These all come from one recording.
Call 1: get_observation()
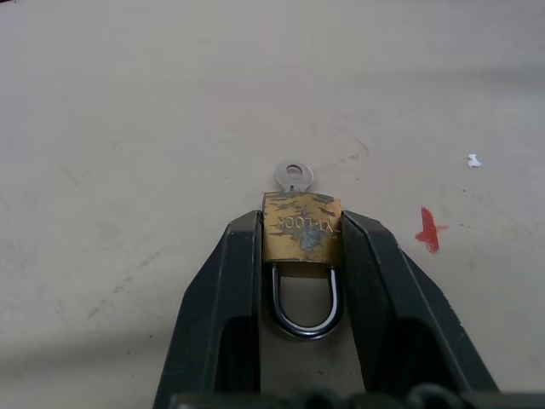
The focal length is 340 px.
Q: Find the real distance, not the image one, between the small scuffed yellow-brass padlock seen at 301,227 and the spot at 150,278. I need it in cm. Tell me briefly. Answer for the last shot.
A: ~4.5cm
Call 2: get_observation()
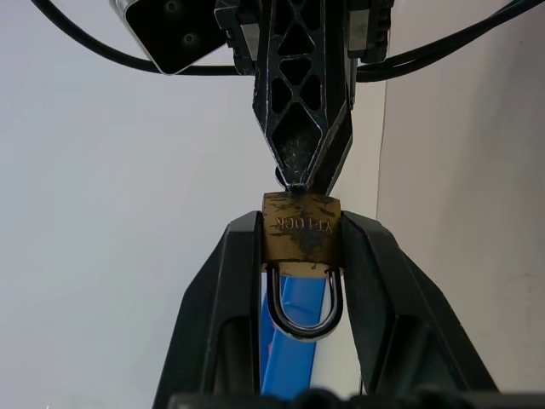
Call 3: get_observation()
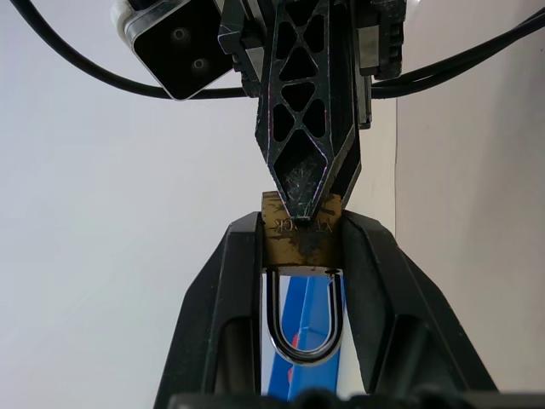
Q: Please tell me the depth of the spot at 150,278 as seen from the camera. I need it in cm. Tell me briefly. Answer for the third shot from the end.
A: Roughly 9.5cm from the viewpoint.
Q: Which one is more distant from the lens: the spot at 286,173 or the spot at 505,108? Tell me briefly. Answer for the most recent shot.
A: Looks like the spot at 505,108.
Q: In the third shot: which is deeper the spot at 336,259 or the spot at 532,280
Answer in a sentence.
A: It's the spot at 532,280.
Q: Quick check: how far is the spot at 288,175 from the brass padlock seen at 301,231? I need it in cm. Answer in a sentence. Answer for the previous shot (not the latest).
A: The distance is about 1.7cm.
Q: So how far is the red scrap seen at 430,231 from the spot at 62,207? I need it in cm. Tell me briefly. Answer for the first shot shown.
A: Looks like 12.0cm.
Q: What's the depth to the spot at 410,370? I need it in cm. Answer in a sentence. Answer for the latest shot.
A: It's roughly 6.3cm from the lens.
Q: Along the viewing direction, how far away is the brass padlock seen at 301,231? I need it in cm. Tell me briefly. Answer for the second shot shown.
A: About 9.2cm.
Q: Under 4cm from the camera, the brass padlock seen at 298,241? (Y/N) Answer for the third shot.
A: N
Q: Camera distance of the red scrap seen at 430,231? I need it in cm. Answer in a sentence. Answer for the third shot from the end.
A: The depth is 11.1cm.
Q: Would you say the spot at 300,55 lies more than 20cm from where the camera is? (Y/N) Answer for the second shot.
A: N
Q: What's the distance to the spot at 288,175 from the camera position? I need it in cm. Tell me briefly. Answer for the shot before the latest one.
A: Looks like 9.8cm.
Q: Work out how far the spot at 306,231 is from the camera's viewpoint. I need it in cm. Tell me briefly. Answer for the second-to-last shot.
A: Somewhere near 9.2cm.
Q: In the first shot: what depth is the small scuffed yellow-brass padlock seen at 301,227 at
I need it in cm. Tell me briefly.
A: Depth: 9.1cm.
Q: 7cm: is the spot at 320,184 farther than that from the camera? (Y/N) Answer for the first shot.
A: Y
